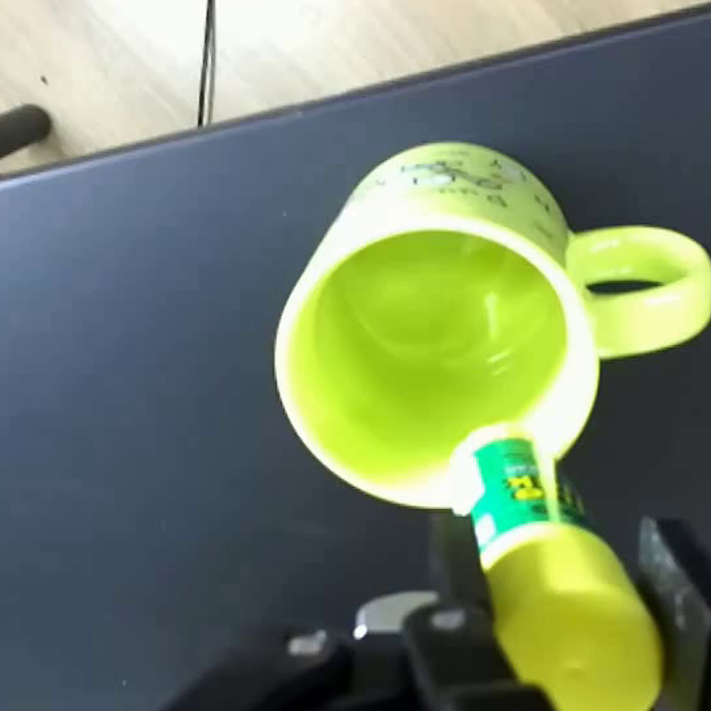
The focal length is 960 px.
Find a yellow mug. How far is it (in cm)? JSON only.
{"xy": [447, 328], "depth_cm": 34.9}
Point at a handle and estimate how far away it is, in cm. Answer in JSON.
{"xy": [646, 319], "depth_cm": 26.6}
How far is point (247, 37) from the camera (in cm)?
101.7
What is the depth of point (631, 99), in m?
0.31
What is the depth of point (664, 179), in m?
0.32
